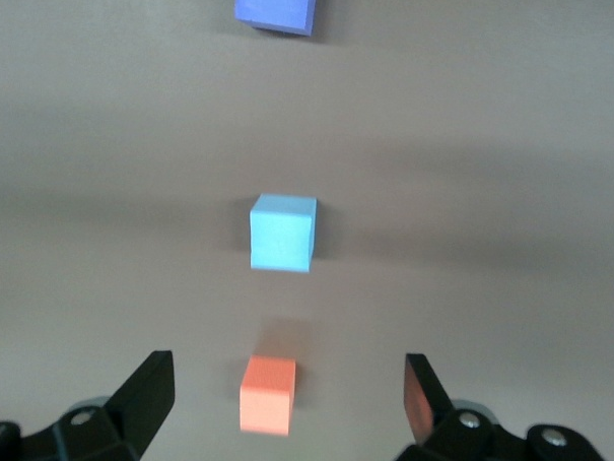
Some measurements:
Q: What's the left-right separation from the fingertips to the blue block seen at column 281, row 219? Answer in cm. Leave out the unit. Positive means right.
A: -2.3
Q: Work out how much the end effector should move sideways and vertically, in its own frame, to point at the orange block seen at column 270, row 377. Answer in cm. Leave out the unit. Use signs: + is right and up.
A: -4.7, -17.3
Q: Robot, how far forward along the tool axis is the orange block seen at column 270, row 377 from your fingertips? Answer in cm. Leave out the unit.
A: 30.5
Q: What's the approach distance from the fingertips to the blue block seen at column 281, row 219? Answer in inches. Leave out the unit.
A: 8.6
